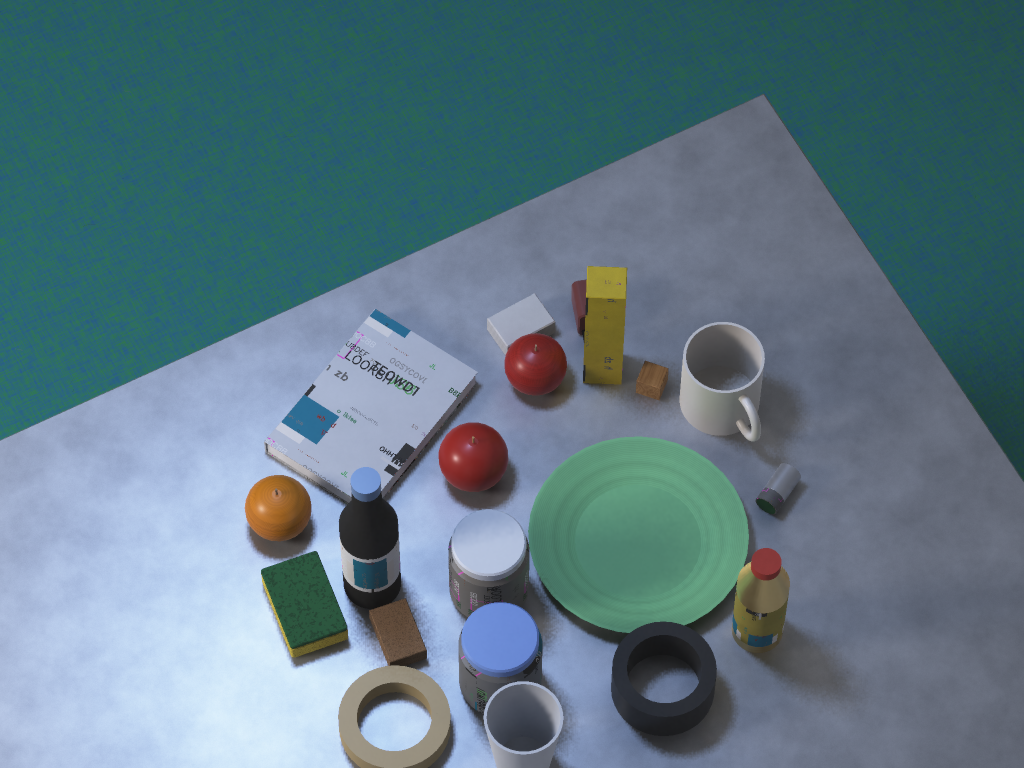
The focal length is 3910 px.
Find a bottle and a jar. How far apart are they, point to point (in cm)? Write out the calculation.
Bottle: at (760, 602), depth ≈ 392.5 cm
Jar: at (488, 561), depth ≈ 395.2 cm
Offset across the image ≈ 27.6 cm
Depth offset = 395.2 - 392.5 = 2.7 cm
Straight-line distance = √(offset across the image² + depth offset²) = √(27.6² + 2.7²) = 27.7 cm
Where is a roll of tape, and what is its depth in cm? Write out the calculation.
Pixel: (670, 645)
Edges: (664, 622), (664, 735)
Size in pixels = 735 - 622 = 113 px
Physical size ≈ 11.5 cm
Depth = focal length × physical size / size in pixels = 3910 × 11.5 / 113 = 397.9 cm
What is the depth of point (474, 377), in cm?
416.2
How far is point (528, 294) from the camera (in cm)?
423.0
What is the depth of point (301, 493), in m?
4.05
